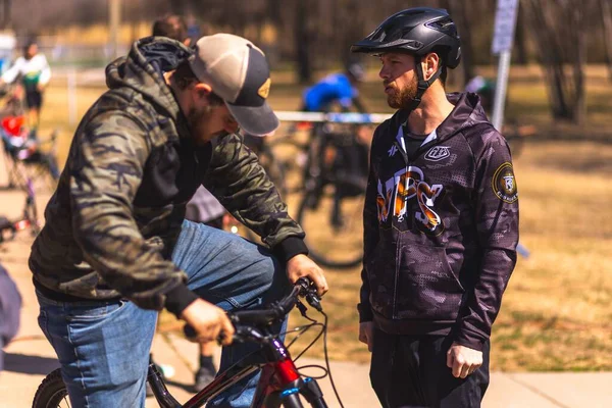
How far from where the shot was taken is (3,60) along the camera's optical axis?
49.7m

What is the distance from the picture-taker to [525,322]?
557 inches

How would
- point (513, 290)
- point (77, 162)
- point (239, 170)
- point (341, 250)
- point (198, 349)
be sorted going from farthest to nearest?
1. point (341, 250)
2. point (513, 290)
3. point (198, 349)
4. point (239, 170)
5. point (77, 162)

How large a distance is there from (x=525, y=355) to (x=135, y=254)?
7682 millimetres

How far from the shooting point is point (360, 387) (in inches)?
427

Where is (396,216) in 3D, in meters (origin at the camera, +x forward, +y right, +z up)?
(6.81, 0.32, -0.04)

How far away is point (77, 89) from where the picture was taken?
77.4m

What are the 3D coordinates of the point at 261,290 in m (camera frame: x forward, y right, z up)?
(6.47, -0.15, -0.29)

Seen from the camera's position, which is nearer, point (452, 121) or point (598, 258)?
point (452, 121)

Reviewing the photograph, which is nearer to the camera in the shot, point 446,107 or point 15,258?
point 446,107

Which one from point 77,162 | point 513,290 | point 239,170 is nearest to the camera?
point 77,162

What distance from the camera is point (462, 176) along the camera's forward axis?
651 centimetres

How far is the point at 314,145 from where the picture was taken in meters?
19.3

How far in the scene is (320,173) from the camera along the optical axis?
18547 millimetres

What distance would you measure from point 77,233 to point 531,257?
1409 centimetres

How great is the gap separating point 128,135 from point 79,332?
86 centimetres

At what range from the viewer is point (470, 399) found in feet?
21.8

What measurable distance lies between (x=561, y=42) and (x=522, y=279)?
4360 cm

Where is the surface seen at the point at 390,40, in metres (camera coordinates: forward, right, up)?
(6.65, 0.29, 0.56)

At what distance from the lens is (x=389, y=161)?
6934 mm

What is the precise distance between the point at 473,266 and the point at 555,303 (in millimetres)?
8845

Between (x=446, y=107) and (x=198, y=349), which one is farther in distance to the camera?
(x=198, y=349)

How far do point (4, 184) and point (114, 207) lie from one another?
21.7 m
